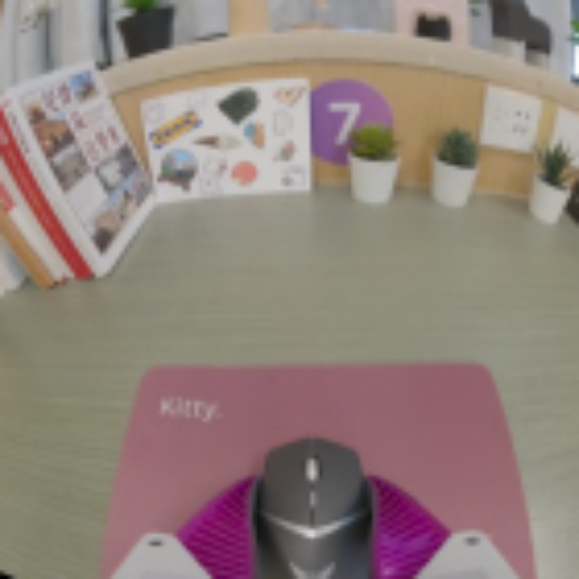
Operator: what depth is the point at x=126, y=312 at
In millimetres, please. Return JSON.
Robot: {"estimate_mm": 317}
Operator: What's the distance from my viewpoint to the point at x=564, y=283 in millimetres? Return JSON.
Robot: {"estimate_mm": 308}
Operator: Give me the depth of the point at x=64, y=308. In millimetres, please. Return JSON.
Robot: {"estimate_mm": 334}
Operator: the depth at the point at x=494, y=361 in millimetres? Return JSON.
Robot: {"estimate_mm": 243}
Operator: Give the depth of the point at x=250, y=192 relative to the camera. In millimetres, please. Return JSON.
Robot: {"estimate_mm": 465}
